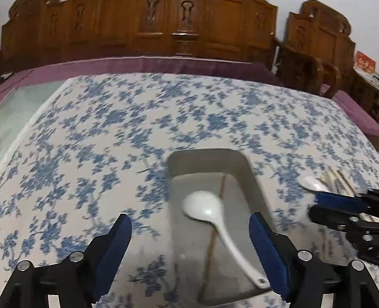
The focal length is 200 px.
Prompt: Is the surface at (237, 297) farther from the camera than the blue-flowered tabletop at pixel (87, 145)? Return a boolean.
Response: false

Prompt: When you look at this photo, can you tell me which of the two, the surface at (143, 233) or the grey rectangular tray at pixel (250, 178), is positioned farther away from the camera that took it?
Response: the grey rectangular tray at pixel (250, 178)

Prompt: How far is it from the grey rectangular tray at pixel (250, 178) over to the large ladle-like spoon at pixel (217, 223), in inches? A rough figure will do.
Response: 3 inches

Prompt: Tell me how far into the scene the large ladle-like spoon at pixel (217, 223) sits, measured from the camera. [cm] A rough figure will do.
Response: 25 centimetres

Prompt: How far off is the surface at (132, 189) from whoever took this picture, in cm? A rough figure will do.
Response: 29 centimetres

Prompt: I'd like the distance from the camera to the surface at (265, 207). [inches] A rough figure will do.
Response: 10 inches

